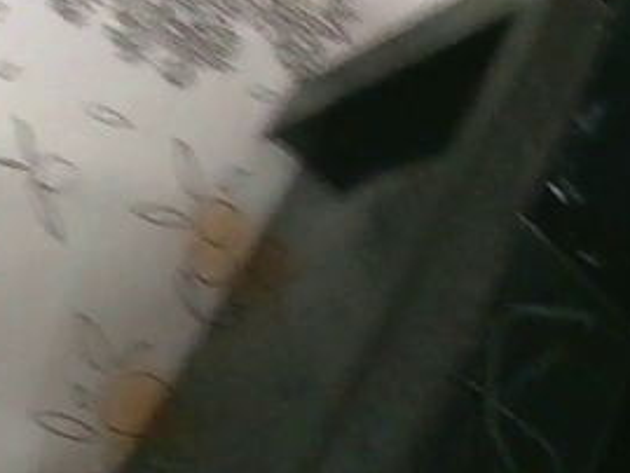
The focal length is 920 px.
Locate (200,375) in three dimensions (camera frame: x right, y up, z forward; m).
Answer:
(-0.020, -0.024, 0.154)

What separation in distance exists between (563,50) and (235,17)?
0.281 feet

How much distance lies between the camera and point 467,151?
10.4 cm

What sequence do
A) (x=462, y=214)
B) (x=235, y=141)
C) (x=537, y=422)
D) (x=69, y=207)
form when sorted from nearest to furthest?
1. (x=462, y=214)
2. (x=69, y=207)
3. (x=235, y=141)
4. (x=537, y=422)

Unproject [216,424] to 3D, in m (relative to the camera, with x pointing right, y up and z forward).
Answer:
(-0.015, -0.028, 0.136)

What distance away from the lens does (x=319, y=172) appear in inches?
6.90

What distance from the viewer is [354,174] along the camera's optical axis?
16.2 centimetres

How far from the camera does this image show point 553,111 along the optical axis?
0.358 ft

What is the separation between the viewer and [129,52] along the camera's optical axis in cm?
16.8

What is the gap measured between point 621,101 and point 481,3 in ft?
0.150

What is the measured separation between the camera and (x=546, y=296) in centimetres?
20.9

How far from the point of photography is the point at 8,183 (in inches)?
5.96

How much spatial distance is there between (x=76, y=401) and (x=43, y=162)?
0.041 m

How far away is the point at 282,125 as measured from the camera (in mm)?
179

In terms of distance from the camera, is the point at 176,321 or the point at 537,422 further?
the point at 537,422

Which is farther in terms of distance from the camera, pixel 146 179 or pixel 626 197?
pixel 626 197

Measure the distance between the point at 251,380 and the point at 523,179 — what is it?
54mm

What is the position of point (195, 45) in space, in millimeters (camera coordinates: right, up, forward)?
(-23, 37, 175)

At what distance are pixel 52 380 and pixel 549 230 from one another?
11.6cm

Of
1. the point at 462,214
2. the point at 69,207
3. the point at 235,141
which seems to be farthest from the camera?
the point at 235,141

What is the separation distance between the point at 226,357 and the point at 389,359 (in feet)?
0.201

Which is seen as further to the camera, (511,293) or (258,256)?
(511,293)

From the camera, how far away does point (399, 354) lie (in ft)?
0.309
